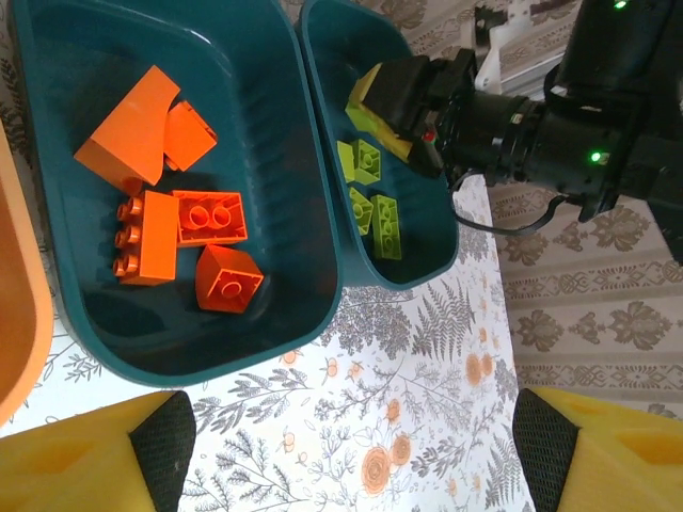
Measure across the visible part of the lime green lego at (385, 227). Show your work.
Physical span ≈ 6.4 cm
Edges: (383, 197), (388, 258)
Span in pixels = √((388 − 383)² + (258 − 197)²) = 61 px
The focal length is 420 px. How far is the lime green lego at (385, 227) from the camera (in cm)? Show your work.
Depth = focal length × physical span ÷ span in pixels = 420 × 6.4 ÷ 61 = 44.1 cm
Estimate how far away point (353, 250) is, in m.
0.301
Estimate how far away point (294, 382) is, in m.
0.319
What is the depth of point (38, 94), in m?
0.168
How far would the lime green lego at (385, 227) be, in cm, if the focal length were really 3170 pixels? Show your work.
Depth = focal length × physical span ÷ span in pixels = 3170 × 6.4 ÷ 61 = 332.6 cm
